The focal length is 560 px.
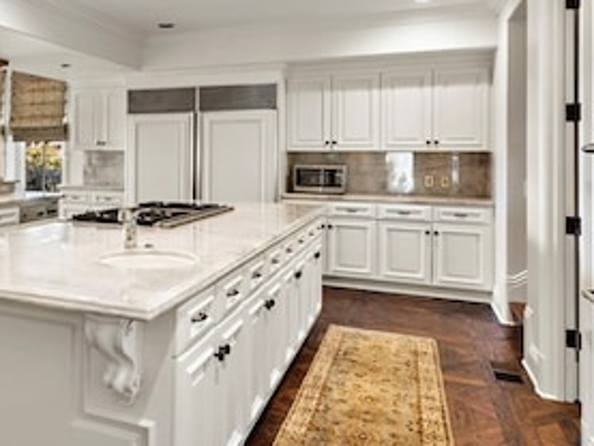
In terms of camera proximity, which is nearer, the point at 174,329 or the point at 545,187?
the point at 174,329

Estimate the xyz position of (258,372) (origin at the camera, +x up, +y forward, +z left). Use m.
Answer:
(-0.66, 2.66, 0.20)

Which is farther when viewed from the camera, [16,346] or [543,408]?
[543,408]

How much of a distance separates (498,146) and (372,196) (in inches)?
54.7

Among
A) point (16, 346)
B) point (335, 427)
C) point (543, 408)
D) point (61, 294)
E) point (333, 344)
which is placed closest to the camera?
point (61, 294)

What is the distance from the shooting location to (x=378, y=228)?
5731 mm

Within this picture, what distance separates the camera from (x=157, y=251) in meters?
2.23

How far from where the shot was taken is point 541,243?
11.6ft

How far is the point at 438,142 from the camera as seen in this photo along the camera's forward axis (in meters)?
5.70

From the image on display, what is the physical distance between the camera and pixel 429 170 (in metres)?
6.11

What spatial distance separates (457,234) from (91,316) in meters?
4.47

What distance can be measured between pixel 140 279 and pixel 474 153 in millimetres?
4835

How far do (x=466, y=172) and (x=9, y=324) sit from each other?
5.04 m

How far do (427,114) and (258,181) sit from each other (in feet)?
5.61

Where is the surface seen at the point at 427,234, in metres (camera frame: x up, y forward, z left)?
(-0.07, 5.65, -1.10)

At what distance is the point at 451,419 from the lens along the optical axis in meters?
3.16

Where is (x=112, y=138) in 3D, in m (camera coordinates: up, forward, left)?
(0.98, 6.13, 2.14)

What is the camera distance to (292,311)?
342cm

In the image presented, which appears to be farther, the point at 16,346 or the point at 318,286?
the point at 318,286

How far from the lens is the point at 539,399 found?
11.6 feet

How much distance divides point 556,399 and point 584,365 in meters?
1.04

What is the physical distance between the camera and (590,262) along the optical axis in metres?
2.55

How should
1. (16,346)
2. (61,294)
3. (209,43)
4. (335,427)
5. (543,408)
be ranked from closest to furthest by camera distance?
(61,294) → (16,346) → (335,427) → (543,408) → (209,43)
